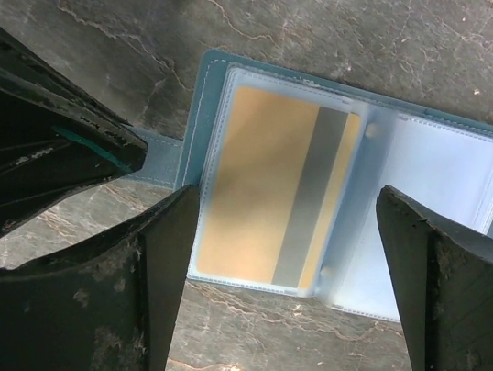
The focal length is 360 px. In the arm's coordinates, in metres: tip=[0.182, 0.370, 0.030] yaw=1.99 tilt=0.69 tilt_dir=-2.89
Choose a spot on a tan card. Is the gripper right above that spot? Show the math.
Tan card: at (257, 178)
Going straight down, the gripper lands at: (284, 188)
Gap right in the picture: about -0.011 m
Gap up in the picture: about 0.005 m
Picture right, in the arm's axes = (cos(yaw), sin(yaw)) = (cos(1.99), sin(1.99)) = (-0.407, 0.913)
Picture up, in the arm's axes = (-sin(yaw), cos(yaw)) = (-0.913, -0.407)
Move = gap right * picture right + gap up * picture up = -0.011 * (-0.407, 0.913) + 0.005 * (-0.913, -0.407) = (0.000, -0.012) m
New position = tip + move = (0.182, 0.370) + (0.000, -0.012) = (0.182, 0.358) m
Distance to move = sqrt(0.000^2 + (-0.012)^2) = 0.012 m
Lined up (within 0.02 m)? 0.012 < 0.02, so yes
